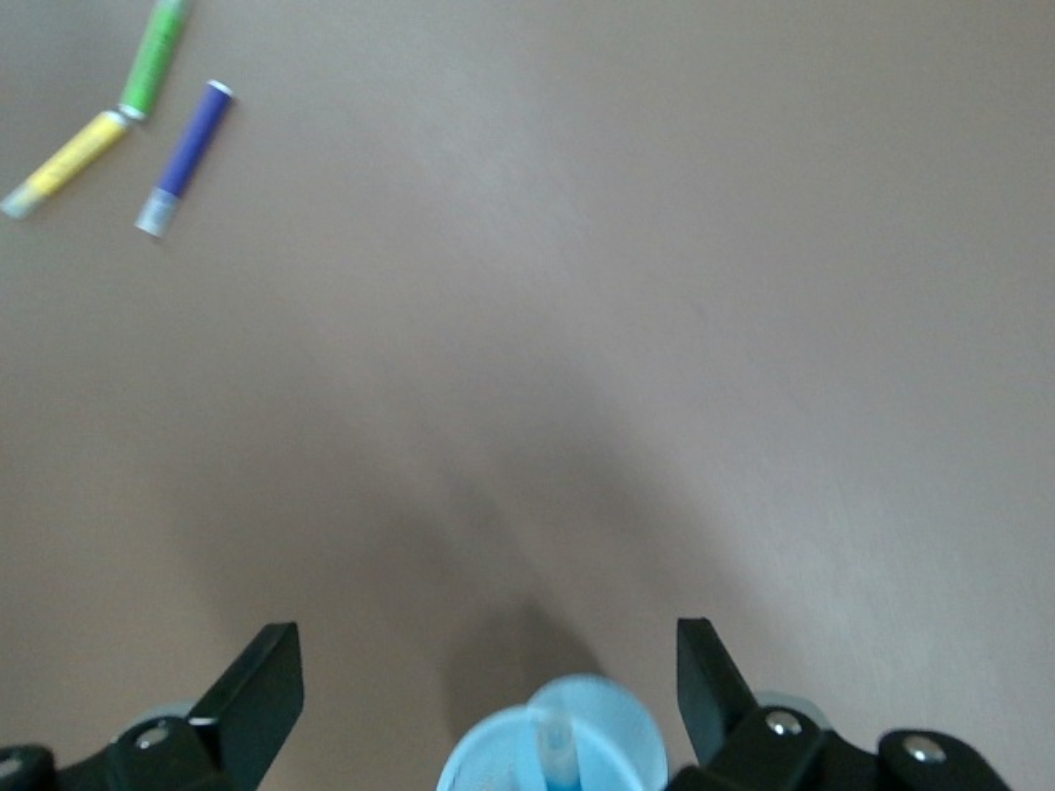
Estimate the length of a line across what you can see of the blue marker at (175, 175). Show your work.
True span ≈ 13.2 cm
Endpoints: (147, 232), (222, 84)
Span in pixels = √((222 − 147)² + (232 − 84)²) = 166 px
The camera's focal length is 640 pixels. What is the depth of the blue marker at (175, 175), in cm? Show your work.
Depth = focal length × true span ÷ span in pixels = 640 × 13.2 ÷ 166 = 50.9 cm
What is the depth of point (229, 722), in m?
0.115
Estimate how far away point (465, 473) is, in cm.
38.3
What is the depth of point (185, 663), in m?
0.410
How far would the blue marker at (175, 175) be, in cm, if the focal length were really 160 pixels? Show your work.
Depth = focal length × true span ÷ span in pixels = 160 × 13.2 ÷ 166 = 12.7 cm
